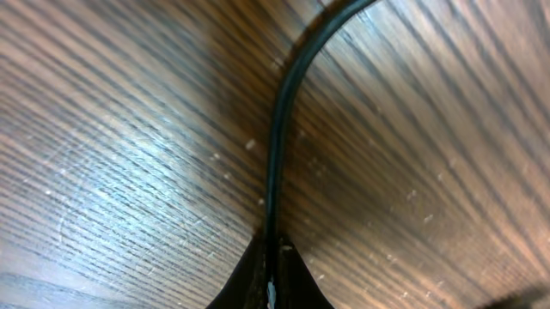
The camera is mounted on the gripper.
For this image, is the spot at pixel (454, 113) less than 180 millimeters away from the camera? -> Yep.
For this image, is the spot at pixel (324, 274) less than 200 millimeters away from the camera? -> Yep.
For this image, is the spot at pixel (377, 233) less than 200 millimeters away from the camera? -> Yep.
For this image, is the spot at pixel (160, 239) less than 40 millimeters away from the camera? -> Nope.
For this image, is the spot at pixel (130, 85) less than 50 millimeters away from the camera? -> Nope.
